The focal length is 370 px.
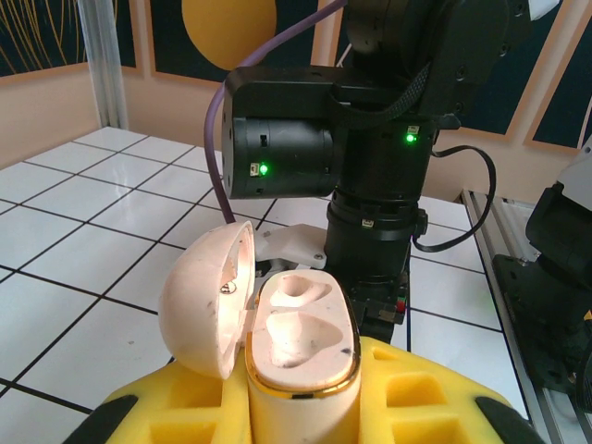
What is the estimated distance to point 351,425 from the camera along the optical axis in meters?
0.07

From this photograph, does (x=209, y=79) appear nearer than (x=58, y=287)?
No

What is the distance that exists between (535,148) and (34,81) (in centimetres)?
84.7

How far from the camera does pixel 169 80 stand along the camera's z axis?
721 mm

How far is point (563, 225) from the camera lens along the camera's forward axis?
0.33 metres

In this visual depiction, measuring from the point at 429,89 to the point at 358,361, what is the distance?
14.1 cm

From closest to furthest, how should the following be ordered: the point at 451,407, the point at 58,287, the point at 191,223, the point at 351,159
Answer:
the point at 451,407
the point at 351,159
the point at 58,287
the point at 191,223

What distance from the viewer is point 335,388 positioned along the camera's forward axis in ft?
0.21

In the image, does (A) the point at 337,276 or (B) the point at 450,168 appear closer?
(A) the point at 337,276

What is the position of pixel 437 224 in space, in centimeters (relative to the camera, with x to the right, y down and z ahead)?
(21.7, 0.0, 55.6)

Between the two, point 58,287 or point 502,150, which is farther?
point 502,150

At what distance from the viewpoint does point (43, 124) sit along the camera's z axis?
0.64 metres

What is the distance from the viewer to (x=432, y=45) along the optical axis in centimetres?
15.9

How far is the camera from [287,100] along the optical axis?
18.0cm

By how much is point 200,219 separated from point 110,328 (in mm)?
197

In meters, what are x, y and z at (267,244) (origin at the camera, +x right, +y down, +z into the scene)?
(-0.020, 0.015, 0.273)

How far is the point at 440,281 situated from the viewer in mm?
441

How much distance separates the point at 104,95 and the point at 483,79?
30.43 inches

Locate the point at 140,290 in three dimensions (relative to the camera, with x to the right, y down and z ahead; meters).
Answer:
(-0.157, 0.068, 0.371)

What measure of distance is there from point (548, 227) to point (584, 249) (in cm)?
3.7

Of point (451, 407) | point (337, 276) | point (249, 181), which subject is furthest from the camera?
point (337, 276)

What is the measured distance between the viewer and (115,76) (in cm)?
73.2

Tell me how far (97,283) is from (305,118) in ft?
0.98
